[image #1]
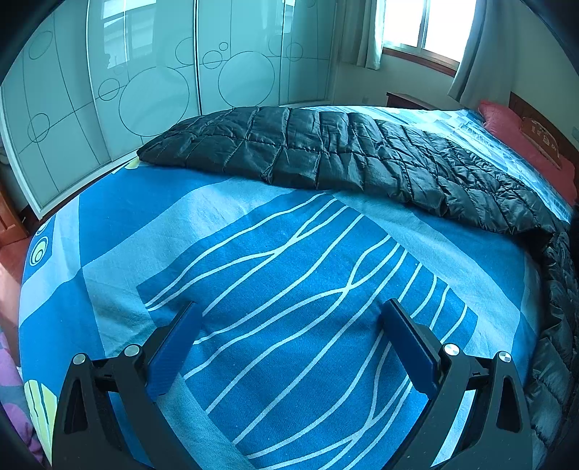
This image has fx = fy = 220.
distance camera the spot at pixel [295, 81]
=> It's 1591 mm away.
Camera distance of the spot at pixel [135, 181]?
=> 158 mm from the camera.
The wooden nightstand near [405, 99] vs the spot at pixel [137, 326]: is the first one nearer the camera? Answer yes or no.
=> No.
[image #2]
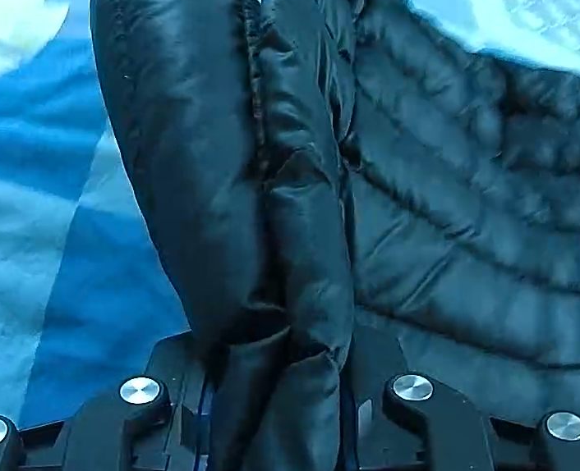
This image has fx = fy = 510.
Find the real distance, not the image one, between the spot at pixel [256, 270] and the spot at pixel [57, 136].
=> approx 187 mm
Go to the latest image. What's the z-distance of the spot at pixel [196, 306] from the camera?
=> Its depth is about 103 mm.
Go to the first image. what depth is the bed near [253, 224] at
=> Looks like 134 mm.
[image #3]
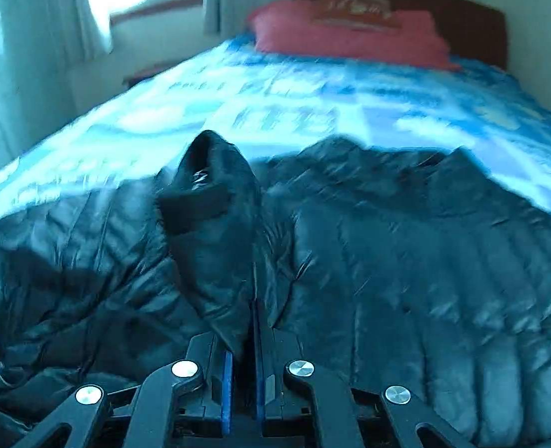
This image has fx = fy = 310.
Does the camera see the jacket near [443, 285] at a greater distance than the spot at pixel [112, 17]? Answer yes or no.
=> No.
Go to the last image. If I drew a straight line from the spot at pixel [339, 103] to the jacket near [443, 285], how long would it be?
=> Around 411 mm.
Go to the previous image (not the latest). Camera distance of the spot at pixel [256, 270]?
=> The spot at pixel [256, 270] sits about 101 mm away.
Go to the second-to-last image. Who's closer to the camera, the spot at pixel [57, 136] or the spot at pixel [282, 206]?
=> That's the spot at pixel [282, 206].
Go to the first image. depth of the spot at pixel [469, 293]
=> 106 mm or so.
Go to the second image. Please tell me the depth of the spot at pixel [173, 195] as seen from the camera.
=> About 106 mm from the camera.
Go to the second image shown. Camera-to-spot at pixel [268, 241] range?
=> 104 mm.
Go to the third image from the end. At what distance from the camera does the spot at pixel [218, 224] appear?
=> Roughly 131 mm from the viewpoint.
